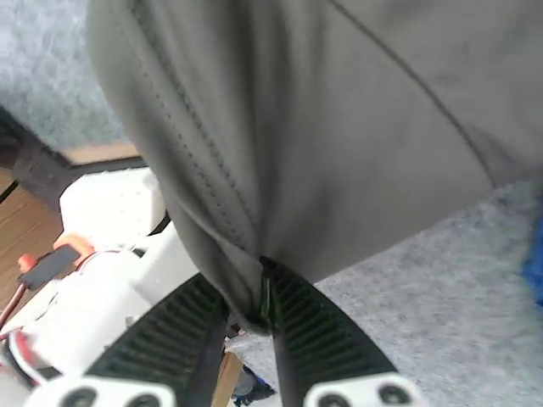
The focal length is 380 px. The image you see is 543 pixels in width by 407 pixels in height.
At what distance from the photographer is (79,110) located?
0.18 meters

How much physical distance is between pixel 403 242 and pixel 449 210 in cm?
3.7

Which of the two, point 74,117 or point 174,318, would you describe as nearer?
point 174,318

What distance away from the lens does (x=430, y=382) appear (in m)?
0.23

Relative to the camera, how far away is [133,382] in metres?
0.08

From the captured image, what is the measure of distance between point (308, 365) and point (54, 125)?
167 millimetres

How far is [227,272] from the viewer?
120 millimetres

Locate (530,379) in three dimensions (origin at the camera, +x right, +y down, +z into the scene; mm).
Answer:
(141, 96, 204)

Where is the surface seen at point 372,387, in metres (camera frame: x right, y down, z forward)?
(0.021, 0.037, 0.076)

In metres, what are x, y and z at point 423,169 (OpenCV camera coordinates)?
(0.055, -0.011, 0.136)

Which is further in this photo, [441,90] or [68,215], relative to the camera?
[68,215]

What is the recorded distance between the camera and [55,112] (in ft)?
0.59

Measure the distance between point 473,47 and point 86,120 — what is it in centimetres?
16.0

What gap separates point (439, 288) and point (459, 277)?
11mm

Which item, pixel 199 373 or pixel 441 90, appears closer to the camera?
pixel 199 373

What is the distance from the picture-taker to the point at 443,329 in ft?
0.65

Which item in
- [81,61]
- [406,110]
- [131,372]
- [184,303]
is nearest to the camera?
[131,372]

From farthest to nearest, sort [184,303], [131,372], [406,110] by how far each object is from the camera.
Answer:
1. [406,110]
2. [184,303]
3. [131,372]

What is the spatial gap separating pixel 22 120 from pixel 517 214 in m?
0.23

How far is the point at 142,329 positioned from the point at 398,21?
11.4 centimetres

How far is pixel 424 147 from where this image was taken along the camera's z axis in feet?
0.44

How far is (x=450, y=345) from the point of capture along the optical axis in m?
0.20

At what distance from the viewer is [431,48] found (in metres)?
0.12
